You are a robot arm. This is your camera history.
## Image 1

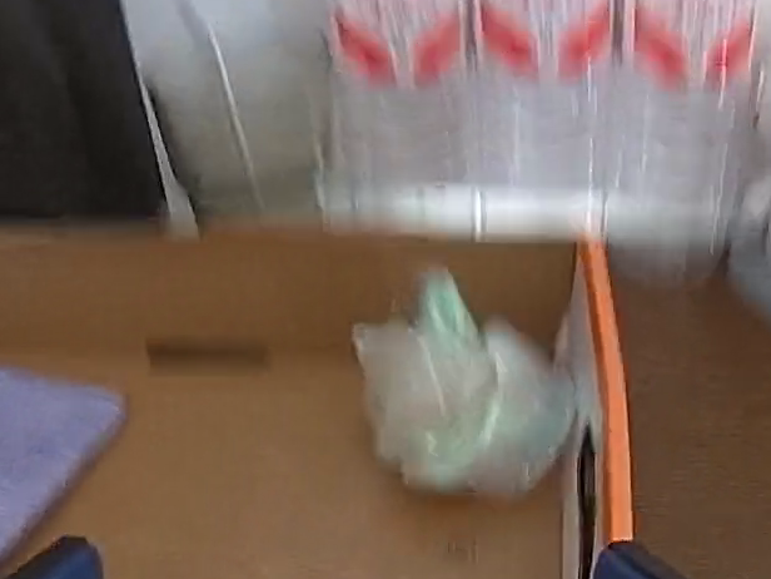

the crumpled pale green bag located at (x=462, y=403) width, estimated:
3.3 inches
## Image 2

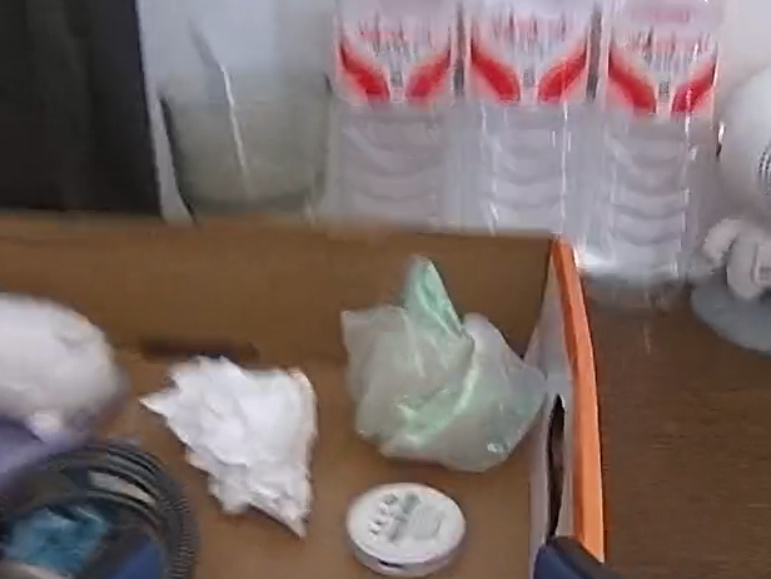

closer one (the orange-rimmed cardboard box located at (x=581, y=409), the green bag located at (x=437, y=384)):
The orange-rimmed cardboard box
